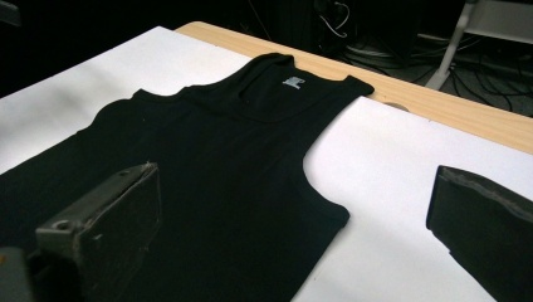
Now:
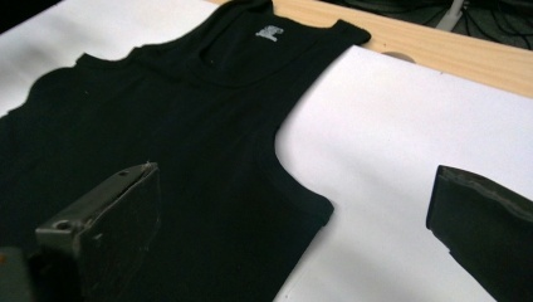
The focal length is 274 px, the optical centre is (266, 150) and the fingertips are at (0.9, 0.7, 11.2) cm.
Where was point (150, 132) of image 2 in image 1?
[199, 153]
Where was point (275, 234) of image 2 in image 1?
[304, 232]
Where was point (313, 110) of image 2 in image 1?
[331, 143]
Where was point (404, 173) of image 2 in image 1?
[404, 192]
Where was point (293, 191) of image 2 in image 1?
[317, 201]
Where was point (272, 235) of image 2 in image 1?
[301, 233]
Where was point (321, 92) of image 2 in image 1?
[337, 130]
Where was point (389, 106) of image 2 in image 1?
[390, 143]
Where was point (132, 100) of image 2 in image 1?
[183, 127]
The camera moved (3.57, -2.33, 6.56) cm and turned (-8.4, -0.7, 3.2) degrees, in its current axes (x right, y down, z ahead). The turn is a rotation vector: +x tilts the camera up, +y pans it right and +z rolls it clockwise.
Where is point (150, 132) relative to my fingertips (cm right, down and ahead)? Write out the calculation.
Match in image 1: (199, 153)
Lens distortion: small
With the camera's turn undone = (199, 153) rotated by (8.4, 0.7, -3.2) degrees = (201, 116)
Disparity in x = 201 - 150 = 51 px
Pixels from centre = 201 - 266 = -65 px
Depth = (focal length * move right - pixels from centre * move ahead) / disparity = (274 * 3.57 - (-65) * 6.56) / 51 = (978.18 - (-426.4)) / 51 = 1404.58 / 51 = 27.5 cm
Right of the camera = (x - centre x) * depth / focal length = (150 - 266) * 27.5 / 274 = -11.6 cm
Down from the camera = (y - centre y) * depth / focal length = (132 - 150) * 27.5 / 274 = -1.8 cm
From the fingertips = (right, down, depth) - fingertips = (-11.6, -1.8, 27.5) - (0.9, 0.7, 11.2) = (-12.5, -2.5, 16.3) cm
Between the fingers? no
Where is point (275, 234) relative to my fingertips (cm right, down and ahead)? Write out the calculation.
Match in image 1: (304, 232)
Lens distortion: small
With the camera's turn undone = (304, 232) rotated by (8.4, 0.7, -3.2) degrees = (309, 188)
Disparity in y = 188 - 234 = -46 px
Pixels from centre = 188 - 150 = 38 px
Depth = (focal length * move down - pixels from centre * move ahead) / disparity = (274 * (-2.33) - 38 * 6.56) / (-46) = (-638.42 - 249.28) / (-46) = -887.7 / (-46) = 19.3 cm
Right of the camera = (x - centre x) * depth / focal length = (275 - 266) * 19.3 / 274 = 0.6 cm
Down from the camera = (y - centre y) * depth / focal length = (234 - 150) * 19.3 / 274 = 5.9 cm
From the fingertips = (right, down, depth) - fingertips = (0.6, 5.9, 19.3) - (0.9, 0.7, 11.2) = (-0.3, 5.2, 8.1) cm
Between the fingers? no
